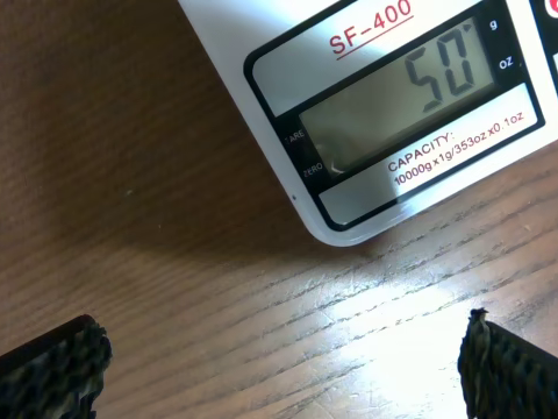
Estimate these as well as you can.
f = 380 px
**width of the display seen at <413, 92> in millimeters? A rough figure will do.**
19 mm.

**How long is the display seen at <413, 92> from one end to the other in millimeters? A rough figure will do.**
51 mm.

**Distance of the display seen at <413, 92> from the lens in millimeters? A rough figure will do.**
102 mm.

